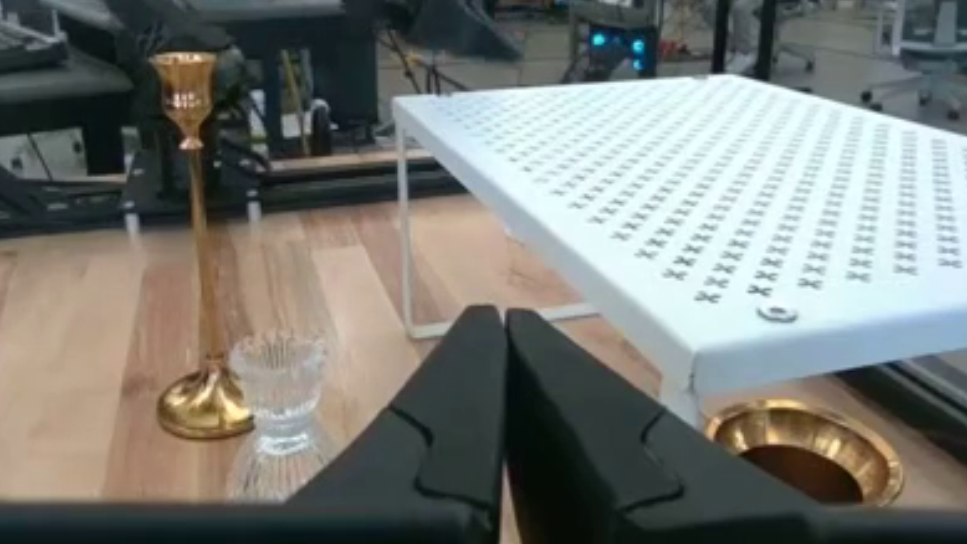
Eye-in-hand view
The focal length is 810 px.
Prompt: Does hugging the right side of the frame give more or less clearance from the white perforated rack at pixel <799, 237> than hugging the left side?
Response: less

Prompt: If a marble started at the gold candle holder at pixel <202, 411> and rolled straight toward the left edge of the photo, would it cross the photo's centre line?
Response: no

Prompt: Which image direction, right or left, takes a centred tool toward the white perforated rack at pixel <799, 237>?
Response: right

